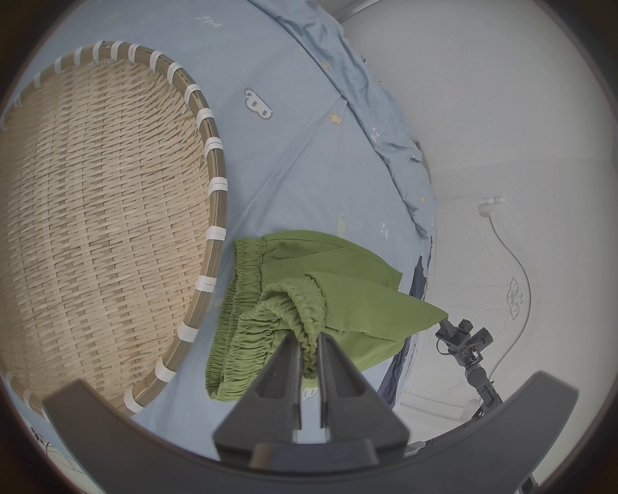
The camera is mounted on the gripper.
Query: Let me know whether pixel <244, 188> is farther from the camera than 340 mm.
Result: no
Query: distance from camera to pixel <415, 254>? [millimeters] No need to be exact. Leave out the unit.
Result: 687
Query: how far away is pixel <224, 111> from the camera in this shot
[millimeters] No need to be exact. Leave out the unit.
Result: 150
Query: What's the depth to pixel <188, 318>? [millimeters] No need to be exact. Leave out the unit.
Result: 72
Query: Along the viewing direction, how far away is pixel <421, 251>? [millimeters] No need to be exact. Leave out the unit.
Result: 790
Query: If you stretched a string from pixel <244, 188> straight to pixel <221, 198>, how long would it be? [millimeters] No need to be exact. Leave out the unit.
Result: 93
